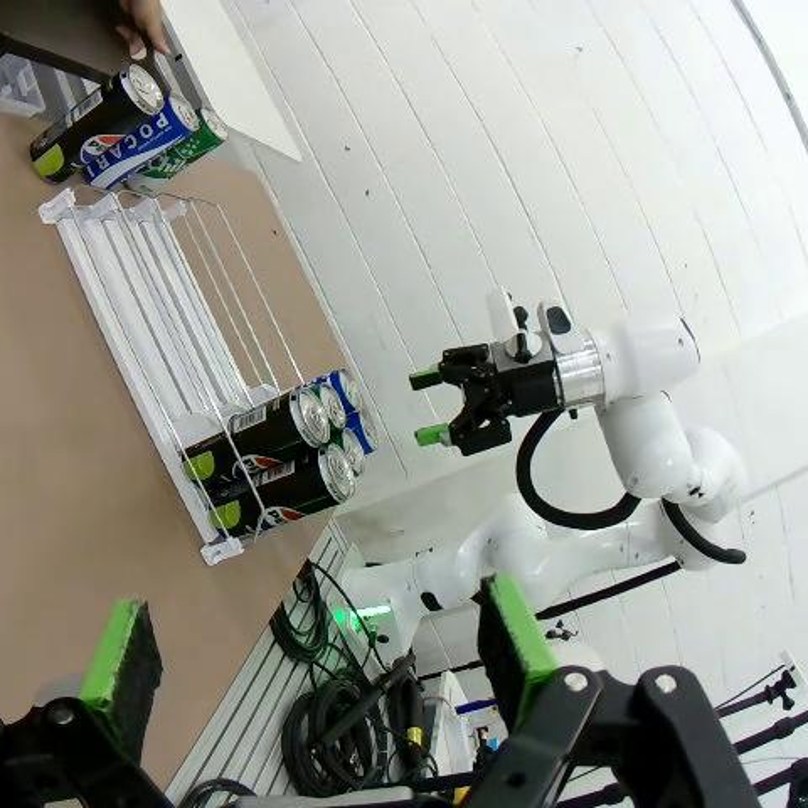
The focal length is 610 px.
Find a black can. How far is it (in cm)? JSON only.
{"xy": [297, 489], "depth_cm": 53.5}
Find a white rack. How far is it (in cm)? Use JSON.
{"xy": [180, 374], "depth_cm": 62.5}
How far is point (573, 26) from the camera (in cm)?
163.1
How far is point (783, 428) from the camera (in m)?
1.913
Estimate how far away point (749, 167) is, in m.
1.640
